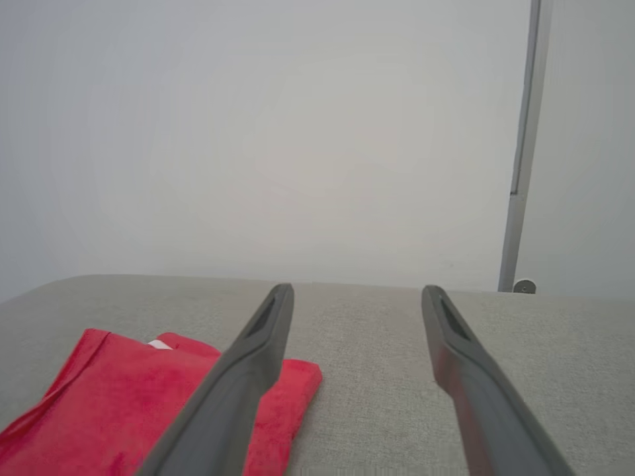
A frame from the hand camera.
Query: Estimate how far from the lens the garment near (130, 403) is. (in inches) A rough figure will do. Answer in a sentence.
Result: I'd say 10 inches.
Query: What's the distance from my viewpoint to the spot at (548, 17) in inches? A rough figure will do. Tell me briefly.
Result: About 17 inches from the camera.
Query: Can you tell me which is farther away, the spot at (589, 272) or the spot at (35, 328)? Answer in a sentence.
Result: I'd go with the spot at (589, 272).
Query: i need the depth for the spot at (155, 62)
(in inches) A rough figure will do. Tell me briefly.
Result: 24 inches or so.
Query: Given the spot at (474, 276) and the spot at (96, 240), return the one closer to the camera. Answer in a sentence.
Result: The spot at (474, 276) is nearer.
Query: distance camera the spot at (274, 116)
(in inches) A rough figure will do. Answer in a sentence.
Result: It's roughly 23 inches from the lens.
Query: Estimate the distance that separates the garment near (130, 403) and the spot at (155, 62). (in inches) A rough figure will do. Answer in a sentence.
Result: It comes to 23 inches.
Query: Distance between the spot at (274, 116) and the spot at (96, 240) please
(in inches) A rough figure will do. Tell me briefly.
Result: Roughly 20 inches.
